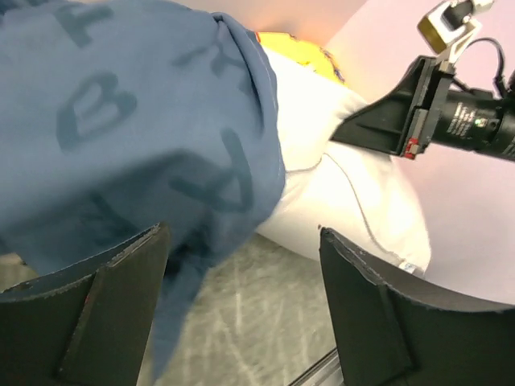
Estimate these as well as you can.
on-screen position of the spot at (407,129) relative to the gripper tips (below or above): above
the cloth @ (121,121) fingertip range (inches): 3.5
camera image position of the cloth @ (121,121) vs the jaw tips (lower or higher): higher
